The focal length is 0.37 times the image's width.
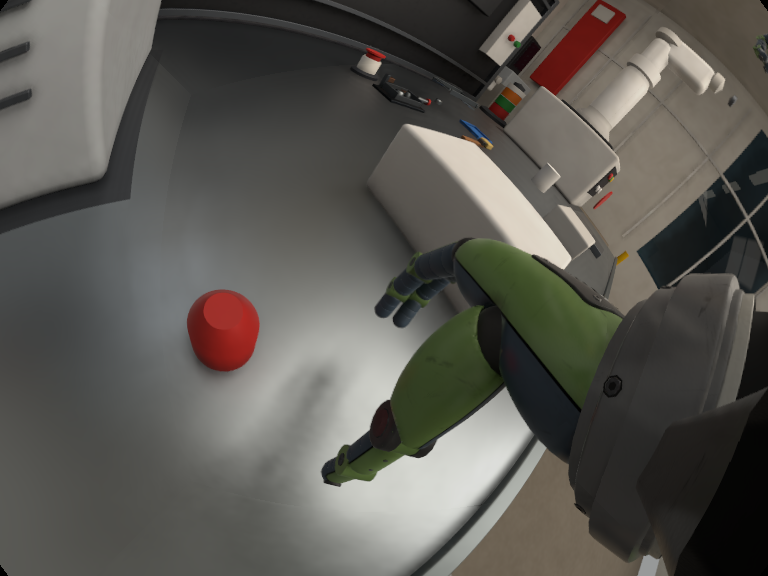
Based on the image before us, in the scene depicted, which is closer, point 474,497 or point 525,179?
point 474,497

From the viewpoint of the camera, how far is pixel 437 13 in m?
1.34

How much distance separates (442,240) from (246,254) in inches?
9.69

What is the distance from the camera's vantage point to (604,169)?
1.39 meters

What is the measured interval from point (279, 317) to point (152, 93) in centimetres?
53.6

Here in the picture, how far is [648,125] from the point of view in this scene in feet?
7.02

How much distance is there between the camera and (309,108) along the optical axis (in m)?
0.53

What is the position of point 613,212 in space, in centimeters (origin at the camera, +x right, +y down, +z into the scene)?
(311.5, -102.5, 290.2)

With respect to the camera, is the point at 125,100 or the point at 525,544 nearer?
the point at 125,100

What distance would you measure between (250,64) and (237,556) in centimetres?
96.5

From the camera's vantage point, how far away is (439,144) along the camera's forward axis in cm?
37.5

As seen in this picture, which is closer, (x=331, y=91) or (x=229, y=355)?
(x=229, y=355)

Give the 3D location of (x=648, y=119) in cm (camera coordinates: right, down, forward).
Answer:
(348.0, -221.7, 210.7)

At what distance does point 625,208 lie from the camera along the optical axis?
2753mm

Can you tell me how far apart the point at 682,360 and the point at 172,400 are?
0.27 m

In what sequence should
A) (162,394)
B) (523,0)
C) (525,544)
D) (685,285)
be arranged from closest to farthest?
(685,285) < (162,394) < (525,544) < (523,0)

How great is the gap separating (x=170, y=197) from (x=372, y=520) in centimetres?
40.0

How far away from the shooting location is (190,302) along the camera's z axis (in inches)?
8.70

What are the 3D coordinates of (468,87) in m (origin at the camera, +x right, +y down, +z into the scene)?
(0.807, -1.916, 2.178)

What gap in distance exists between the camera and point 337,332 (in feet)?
0.94

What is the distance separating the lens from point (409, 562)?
0.18 m

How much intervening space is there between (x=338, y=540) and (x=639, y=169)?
446.0cm

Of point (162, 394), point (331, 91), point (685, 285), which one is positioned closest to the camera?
point (685, 285)
